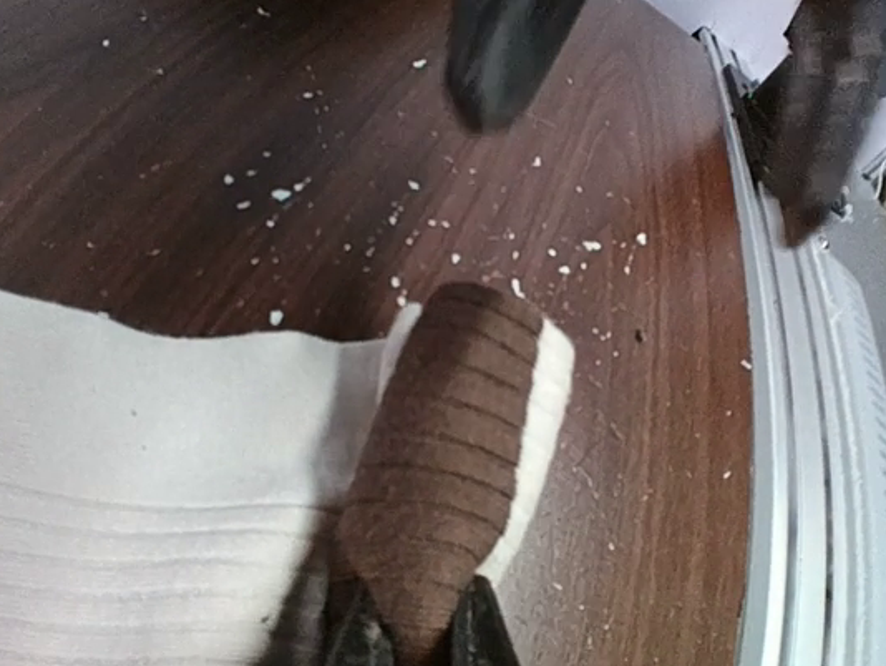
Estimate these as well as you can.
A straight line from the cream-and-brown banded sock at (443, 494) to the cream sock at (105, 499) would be 6.2 centimetres long.
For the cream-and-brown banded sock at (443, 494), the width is 3.2 centimetres.
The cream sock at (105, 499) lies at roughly 8.9 centimetres from the camera.
